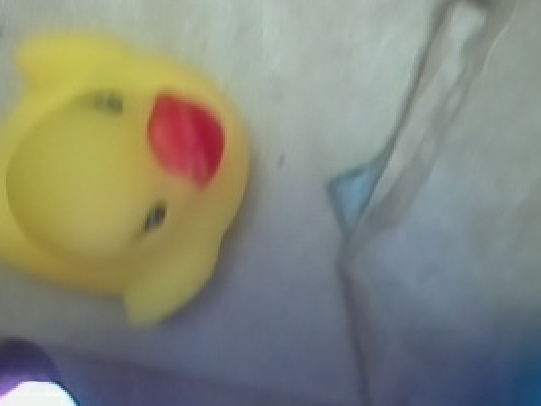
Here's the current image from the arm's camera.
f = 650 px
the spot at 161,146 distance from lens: 3.3 inches
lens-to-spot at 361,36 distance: 3.5 inches
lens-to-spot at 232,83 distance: 3.5 inches
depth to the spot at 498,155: 3.5 inches
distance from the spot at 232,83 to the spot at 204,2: 0.5 inches
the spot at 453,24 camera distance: 3.3 inches
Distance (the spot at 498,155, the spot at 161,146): 1.8 inches
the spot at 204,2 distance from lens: 3.4 inches
